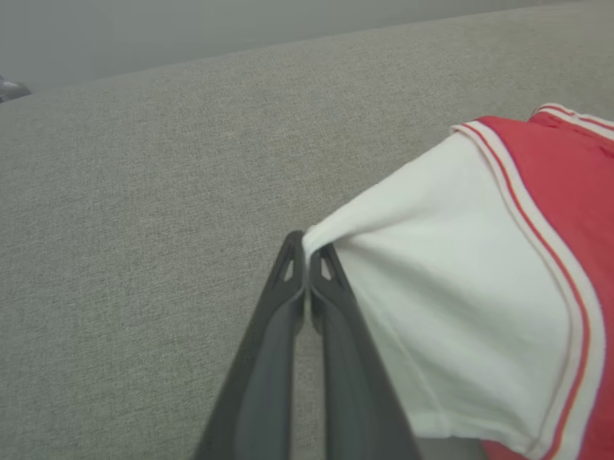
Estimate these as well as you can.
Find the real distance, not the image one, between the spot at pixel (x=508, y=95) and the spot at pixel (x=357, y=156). 15.6 centimetres.
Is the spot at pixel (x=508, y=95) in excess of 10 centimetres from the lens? Yes.
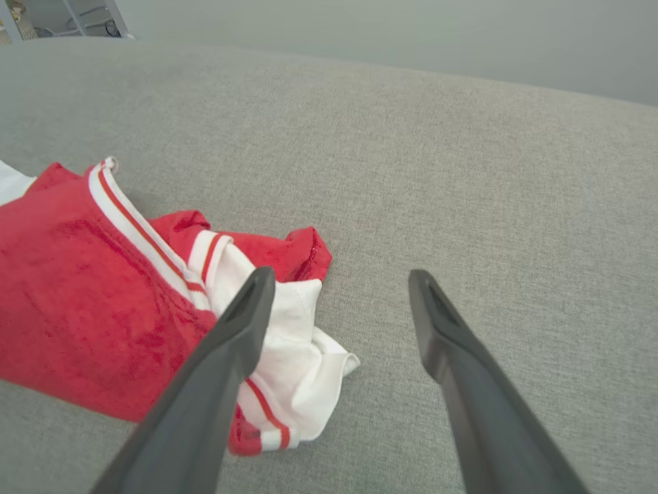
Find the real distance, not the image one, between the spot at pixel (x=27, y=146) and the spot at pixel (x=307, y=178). 27.1 centimetres.
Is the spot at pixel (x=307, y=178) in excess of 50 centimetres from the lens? No.
